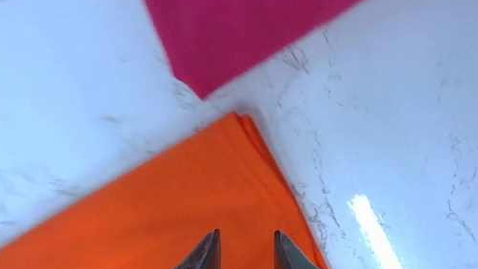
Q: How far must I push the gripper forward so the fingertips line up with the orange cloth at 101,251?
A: roughly 1.9 in
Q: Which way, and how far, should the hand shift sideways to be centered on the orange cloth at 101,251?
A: 3.8 in to the left
